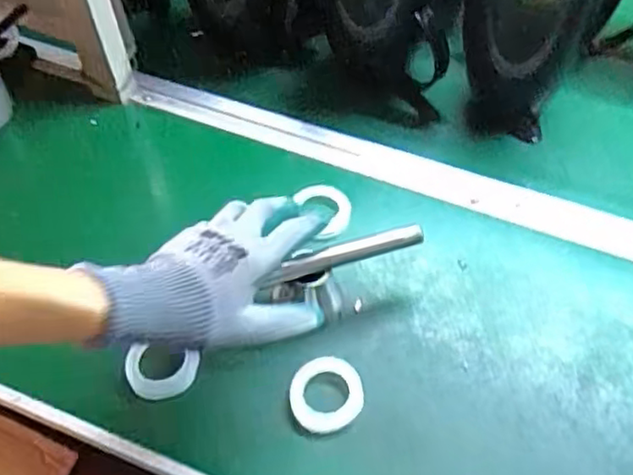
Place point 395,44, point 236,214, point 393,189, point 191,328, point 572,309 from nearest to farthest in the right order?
point 191,328 < point 236,214 < point 572,309 < point 393,189 < point 395,44

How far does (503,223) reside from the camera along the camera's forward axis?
2.157ft

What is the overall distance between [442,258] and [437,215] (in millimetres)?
52

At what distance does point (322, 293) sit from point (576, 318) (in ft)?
0.745

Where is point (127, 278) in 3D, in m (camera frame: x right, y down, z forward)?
(-0.121, 0.026, 0.443)

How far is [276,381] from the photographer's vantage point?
54.8 centimetres

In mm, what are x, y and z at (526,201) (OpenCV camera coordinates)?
(214, -36, 663)

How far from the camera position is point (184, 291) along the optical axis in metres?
0.446

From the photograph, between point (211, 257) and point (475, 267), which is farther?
point (475, 267)

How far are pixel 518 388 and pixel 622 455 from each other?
9.3 centimetres

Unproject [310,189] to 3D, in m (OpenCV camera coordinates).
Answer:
(-0.005, -0.048, 0.663)

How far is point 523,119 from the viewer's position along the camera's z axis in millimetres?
706

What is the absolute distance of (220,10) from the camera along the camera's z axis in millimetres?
786

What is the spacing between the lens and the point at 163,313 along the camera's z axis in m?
0.436

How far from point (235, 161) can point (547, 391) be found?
1.295 ft

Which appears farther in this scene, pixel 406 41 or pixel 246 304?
pixel 406 41

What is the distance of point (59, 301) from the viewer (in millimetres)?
401

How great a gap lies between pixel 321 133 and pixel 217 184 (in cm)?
12.9

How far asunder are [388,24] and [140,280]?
0.439 m

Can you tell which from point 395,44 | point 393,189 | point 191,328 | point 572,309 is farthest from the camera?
point 395,44

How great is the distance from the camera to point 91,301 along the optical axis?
409 millimetres

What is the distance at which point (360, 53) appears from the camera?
0.774 m

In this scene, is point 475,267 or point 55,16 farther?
point 55,16
